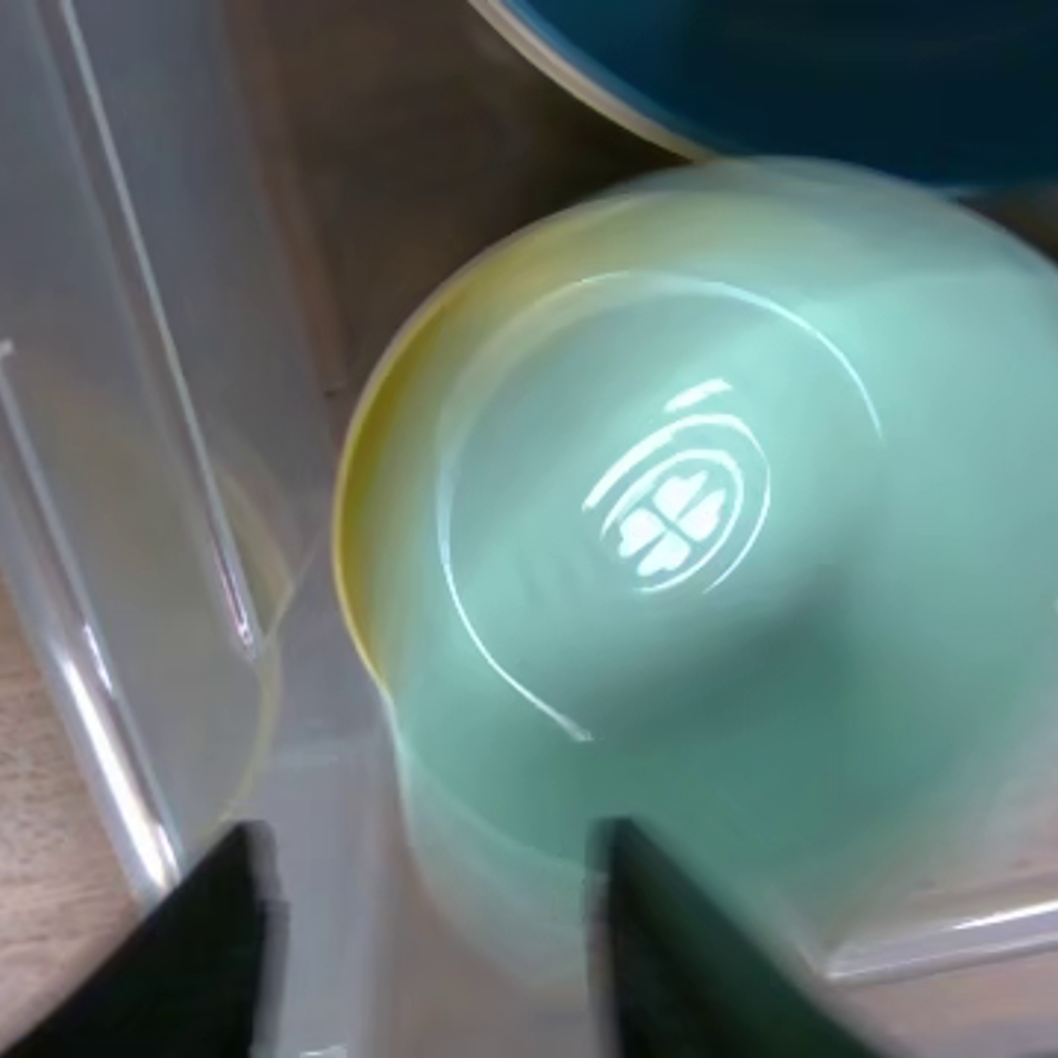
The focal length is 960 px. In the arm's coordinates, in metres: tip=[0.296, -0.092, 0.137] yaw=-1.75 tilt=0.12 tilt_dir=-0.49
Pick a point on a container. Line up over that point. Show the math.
Container: at (177, 186)
Where the gripper would land: (422, 541)
Offset right in the picture ≈ -0.053 m
Offset up in the picture ≈ 0.065 m
Picture right, in the arm's axes = (cos(yaw), sin(yaw)) = (cos(-1.75), sin(-1.75)) = (-0.178, -0.984)
Picture up, in the arm's axes = (-sin(yaw), cos(yaw)) = (0.984, -0.178)
Move = offset right × picture right + offset up × picture up = -0.053 × (-0.178, -0.984) + 0.065 × (0.984, -0.178) = (0.073, 0.041) m
Target = tip + move = (0.296, -0.092) + (0.073, 0.041) = (0.369, -0.051) m
Distance to move = √(0.073² + 0.041²) = 0.084 m
Lined up to begin with (within 0.02 m)? 0.084 ≥ 0.02, so no
